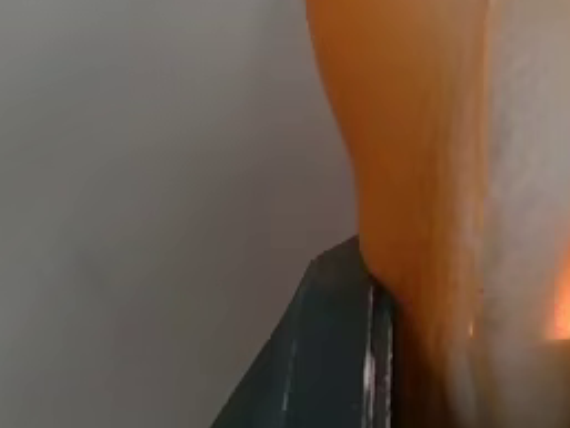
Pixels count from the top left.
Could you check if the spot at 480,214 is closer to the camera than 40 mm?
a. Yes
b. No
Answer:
b
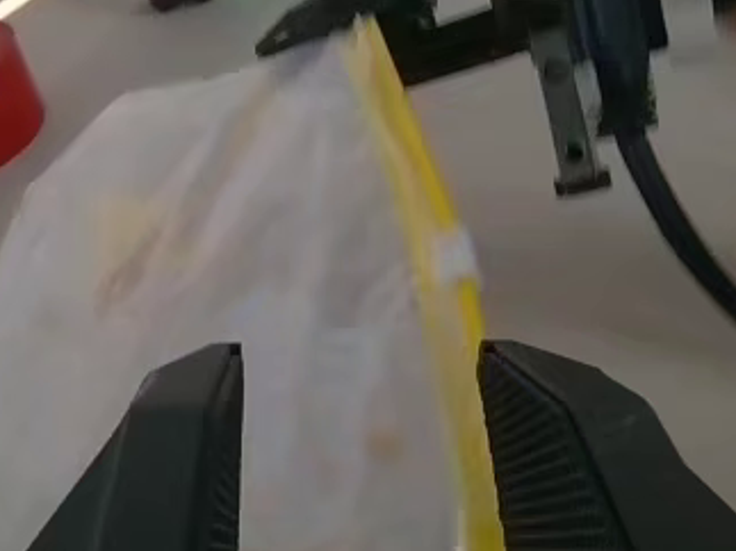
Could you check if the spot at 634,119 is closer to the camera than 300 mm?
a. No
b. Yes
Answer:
b
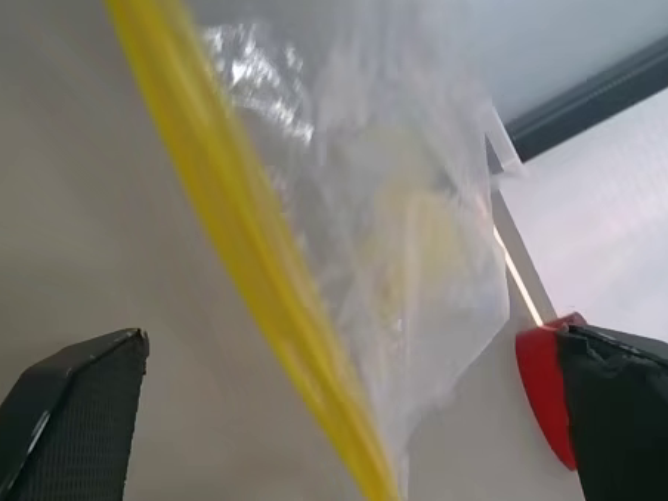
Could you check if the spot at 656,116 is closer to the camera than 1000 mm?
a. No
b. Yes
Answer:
b
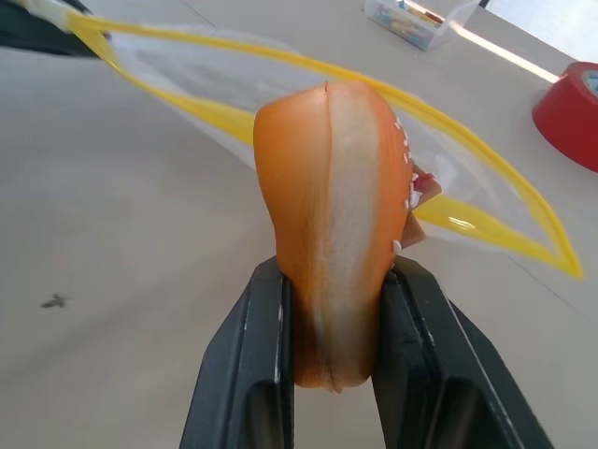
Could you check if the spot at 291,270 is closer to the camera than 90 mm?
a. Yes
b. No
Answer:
a
